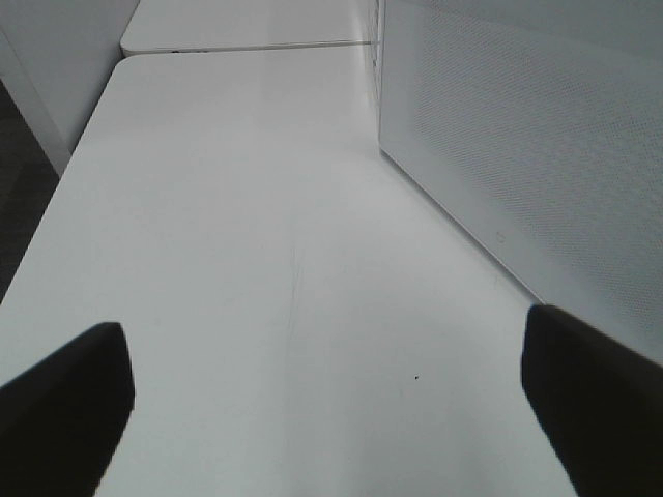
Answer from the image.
The camera is separated from the spot at x=423, y=261 by 45 centimeters.
Ranking the spot at x=632, y=396 and the spot at x=551, y=64 by depth, the farther comes out as the spot at x=551, y=64.
A string stretched from the spot at x=632, y=396 to the spot at x=334, y=311 would measure 35 centimeters.
